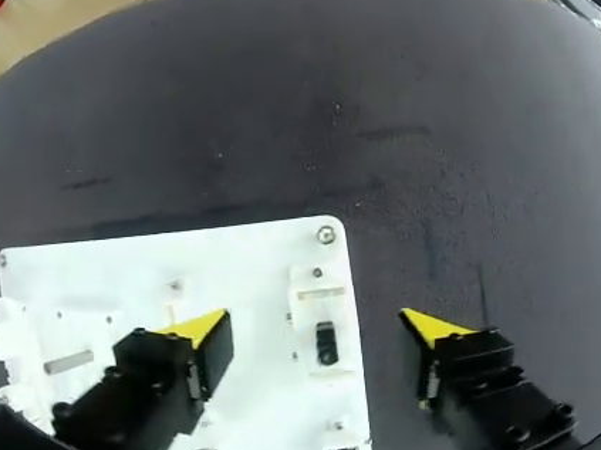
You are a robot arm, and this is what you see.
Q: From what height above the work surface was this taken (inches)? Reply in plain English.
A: The camera is at 6.5 inches.
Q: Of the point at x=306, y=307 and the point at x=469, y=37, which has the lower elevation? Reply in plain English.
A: It's the point at x=469, y=37.
